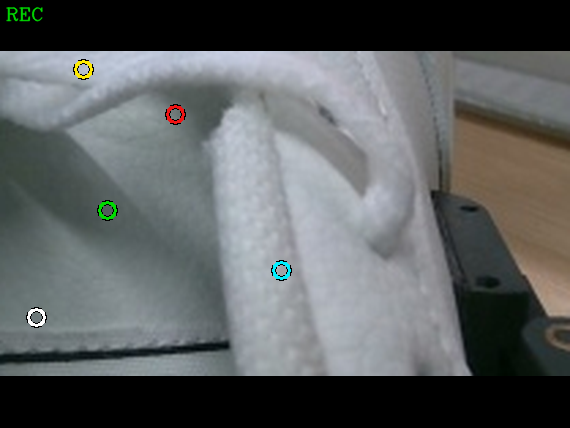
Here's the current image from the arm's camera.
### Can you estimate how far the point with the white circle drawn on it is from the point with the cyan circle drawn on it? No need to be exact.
0.05m

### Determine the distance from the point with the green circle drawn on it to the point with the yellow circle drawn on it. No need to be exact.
0.02m

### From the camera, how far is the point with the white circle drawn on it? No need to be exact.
0.09m

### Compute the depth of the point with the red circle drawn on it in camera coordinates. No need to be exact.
0.09m

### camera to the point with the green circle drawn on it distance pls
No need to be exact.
0.09m

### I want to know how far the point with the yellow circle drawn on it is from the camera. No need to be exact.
0.08m

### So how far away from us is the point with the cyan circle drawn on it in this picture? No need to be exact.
0.06m

